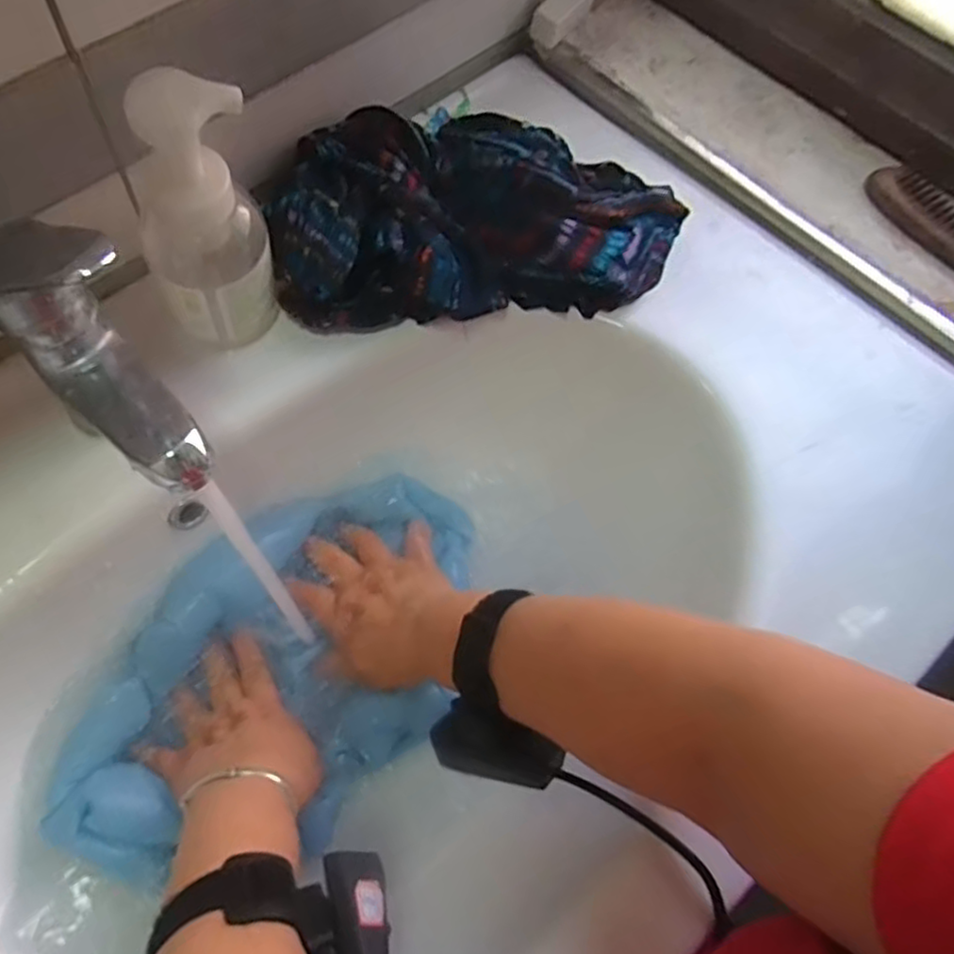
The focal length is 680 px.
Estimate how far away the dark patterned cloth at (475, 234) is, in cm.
42.7
